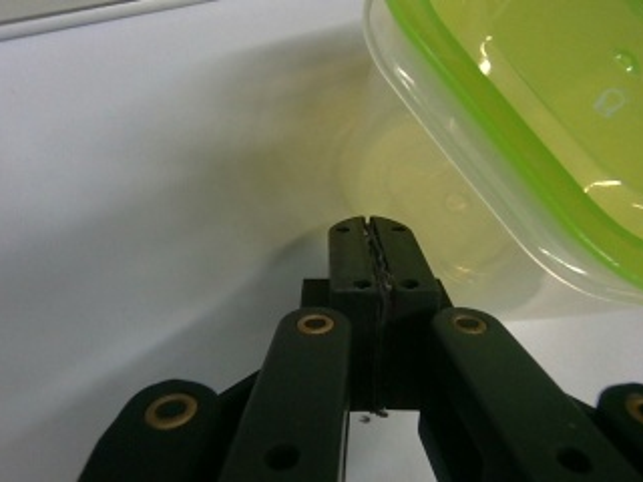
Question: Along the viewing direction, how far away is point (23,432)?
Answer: 0.079 m

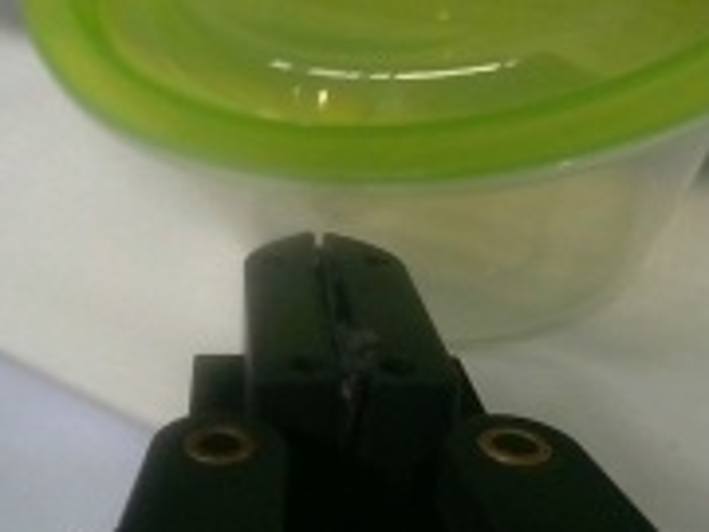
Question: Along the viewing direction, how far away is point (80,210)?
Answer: 0.173 m

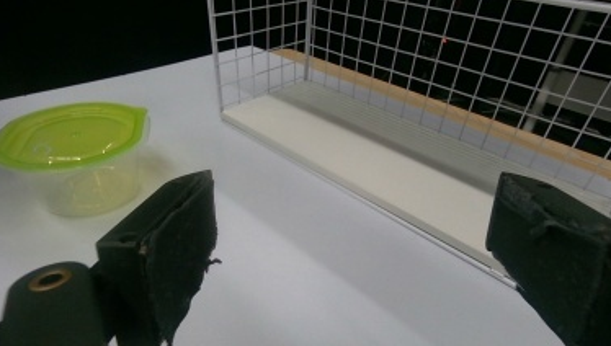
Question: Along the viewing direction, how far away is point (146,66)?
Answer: 0.669 m

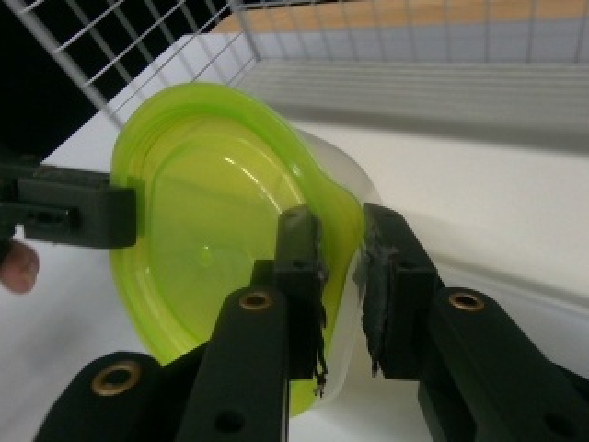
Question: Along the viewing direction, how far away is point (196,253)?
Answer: 0.138 m

